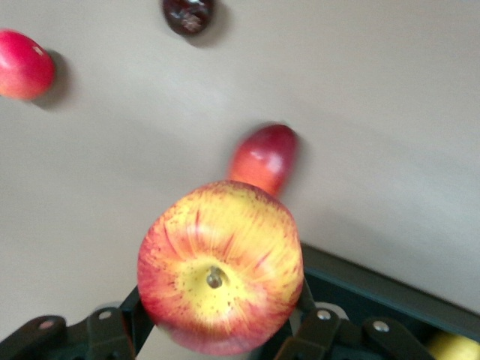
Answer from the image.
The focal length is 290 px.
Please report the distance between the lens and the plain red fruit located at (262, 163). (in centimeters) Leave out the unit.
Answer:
29.6
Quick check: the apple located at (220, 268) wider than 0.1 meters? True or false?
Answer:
False.
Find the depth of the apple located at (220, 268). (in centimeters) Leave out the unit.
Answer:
11.2
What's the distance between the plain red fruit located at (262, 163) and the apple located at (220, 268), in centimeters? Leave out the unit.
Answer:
19.4
